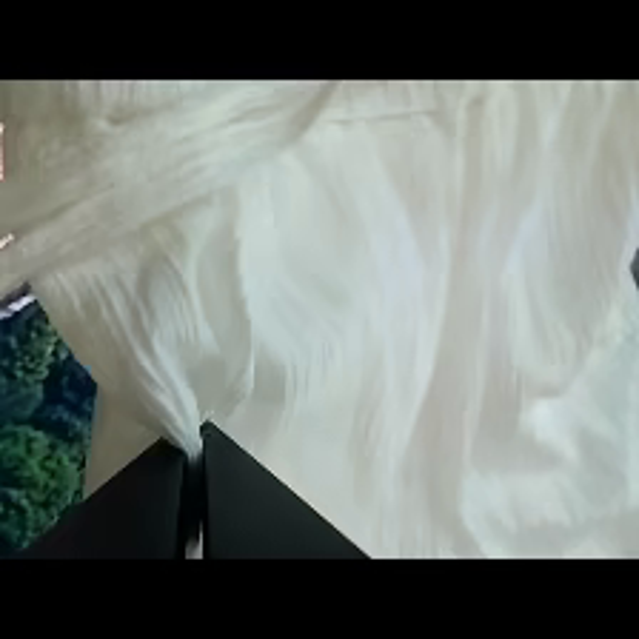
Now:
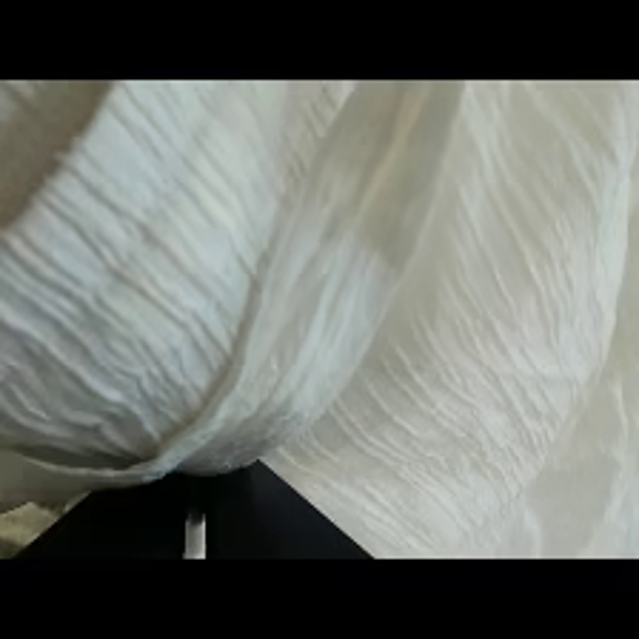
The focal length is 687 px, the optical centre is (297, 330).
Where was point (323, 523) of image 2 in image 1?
on the gripper
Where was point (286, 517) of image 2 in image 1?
on the gripper
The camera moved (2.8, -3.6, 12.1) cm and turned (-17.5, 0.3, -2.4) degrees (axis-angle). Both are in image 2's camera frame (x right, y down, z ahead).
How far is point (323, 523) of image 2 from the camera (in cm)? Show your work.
Match in image 1: it moves with the camera, so can't triangulate
Depth by eye ≈ 11.0 cm
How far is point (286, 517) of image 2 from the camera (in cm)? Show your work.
Match in image 1: it moves with the camera, so can't triangulate
Depth by eye ≈ 11.1 cm
